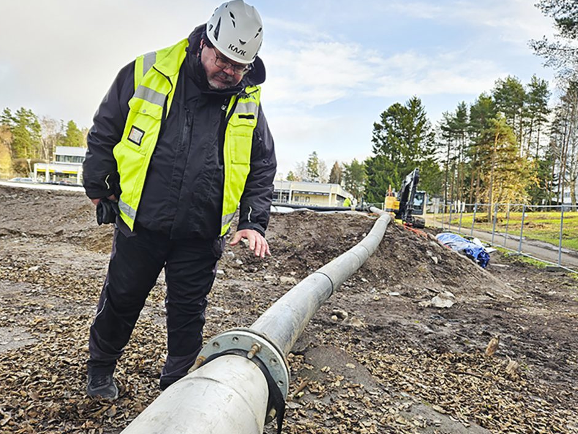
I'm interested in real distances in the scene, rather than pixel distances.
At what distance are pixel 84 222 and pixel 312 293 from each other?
9191 mm

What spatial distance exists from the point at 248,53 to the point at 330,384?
2113mm

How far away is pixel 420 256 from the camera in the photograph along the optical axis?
8.25 meters

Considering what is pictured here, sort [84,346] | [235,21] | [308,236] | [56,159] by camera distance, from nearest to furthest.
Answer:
[235,21], [84,346], [308,236], [56,159]

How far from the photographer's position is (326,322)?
14.3ft

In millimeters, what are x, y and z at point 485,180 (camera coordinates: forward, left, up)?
(39911, -18250, 3383)

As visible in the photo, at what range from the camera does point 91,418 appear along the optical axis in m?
2.20

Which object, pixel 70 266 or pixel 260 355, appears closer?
pixel 260 355

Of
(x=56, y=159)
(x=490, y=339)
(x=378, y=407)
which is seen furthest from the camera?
(x=56, y=159)

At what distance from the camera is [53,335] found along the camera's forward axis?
11.0ft

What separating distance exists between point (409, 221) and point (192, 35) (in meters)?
11.8

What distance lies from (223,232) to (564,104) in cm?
4429

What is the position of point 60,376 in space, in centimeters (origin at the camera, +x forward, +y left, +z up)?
(262, 142, -99)

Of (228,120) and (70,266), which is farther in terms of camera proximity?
(70,266)

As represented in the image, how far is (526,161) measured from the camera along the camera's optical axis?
40.0 meters

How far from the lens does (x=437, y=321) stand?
490 cm

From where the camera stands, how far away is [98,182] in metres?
2.25

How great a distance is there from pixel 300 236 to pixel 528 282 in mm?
5543

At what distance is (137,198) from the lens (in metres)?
2.16

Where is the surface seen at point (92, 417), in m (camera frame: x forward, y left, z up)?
(2.21, 1.03, -1.04)

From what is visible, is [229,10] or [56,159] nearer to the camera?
[229,10]

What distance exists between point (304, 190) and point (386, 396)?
5700cm

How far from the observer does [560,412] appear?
110 inches
